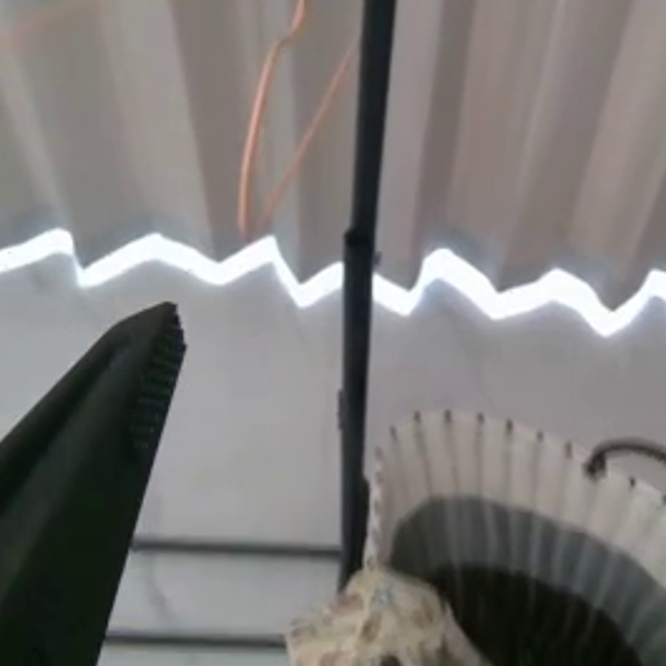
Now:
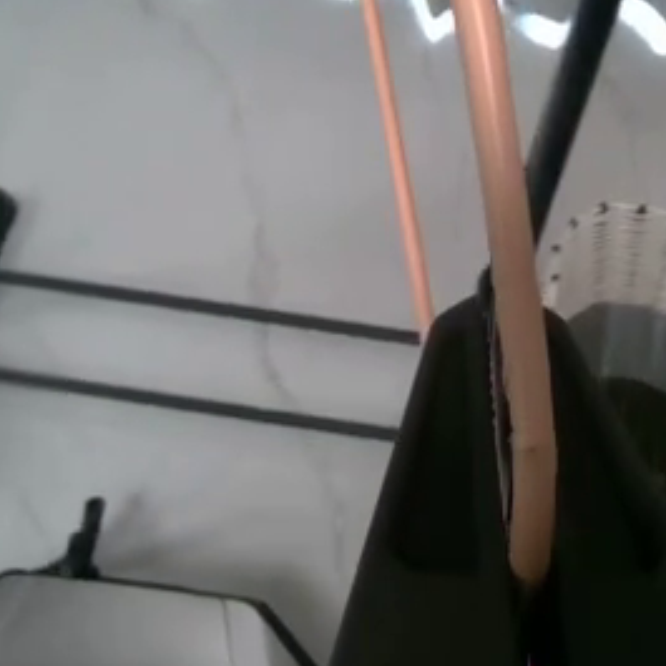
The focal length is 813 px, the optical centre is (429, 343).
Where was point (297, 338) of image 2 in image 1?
[181, 564]
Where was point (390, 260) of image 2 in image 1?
[266, 484]
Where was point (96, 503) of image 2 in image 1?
out of view
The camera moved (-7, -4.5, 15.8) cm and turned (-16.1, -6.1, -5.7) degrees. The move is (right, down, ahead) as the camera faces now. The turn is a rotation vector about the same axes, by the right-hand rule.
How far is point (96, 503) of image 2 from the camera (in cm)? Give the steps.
Same point in image 1: out of view, so can't triangulate
Depth by eye ≈ 100.3 cm
